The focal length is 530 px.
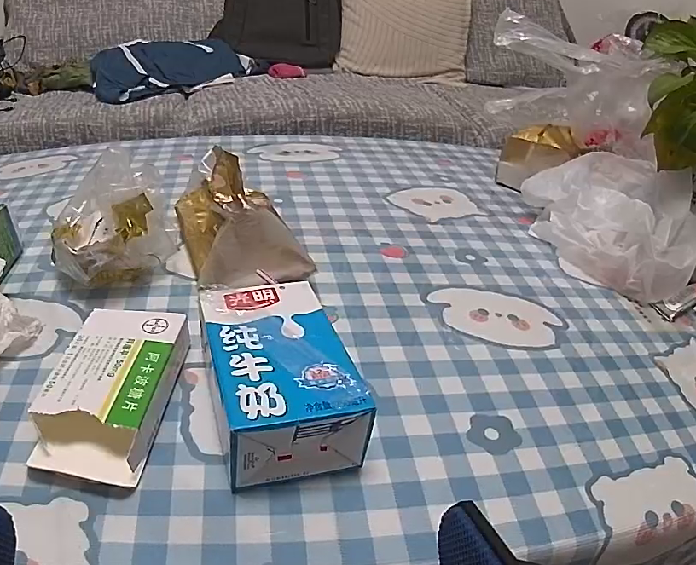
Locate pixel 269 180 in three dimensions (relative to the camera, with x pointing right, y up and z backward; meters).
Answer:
(-0.080, 0.110, -0.550)

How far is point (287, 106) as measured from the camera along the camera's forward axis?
107.8 cm

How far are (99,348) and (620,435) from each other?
12.28 inches

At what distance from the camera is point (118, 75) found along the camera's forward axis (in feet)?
3.74

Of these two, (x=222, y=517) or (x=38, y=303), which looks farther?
(x=38, y=303)

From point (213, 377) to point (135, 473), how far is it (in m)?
0.06

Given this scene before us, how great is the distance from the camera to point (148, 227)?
339mm

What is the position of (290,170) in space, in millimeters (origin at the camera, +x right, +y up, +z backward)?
(-61, 127, -580)

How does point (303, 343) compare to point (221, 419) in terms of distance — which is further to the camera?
point (303, 343)

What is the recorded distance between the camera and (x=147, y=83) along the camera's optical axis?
45.10 inches

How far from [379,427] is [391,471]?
0.03 meters

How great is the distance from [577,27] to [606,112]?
63.38 inches

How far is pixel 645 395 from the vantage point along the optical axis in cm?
32.0

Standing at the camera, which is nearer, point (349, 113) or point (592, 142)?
point (592, 142)

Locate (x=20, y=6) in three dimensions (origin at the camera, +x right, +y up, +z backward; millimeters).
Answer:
(-991, 970, -1314)

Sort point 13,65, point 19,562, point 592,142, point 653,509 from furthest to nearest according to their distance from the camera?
point 13,65
point 592,142
point 653,509
point 19,562

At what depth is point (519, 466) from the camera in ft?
0.84

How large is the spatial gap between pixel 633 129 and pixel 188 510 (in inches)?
23.97

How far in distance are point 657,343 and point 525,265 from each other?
0.442ft

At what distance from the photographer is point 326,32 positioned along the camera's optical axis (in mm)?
1458

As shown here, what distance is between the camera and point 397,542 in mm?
210

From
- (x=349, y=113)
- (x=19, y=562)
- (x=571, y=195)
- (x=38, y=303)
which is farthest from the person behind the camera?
(x=349, y=113)

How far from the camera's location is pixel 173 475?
223 mm
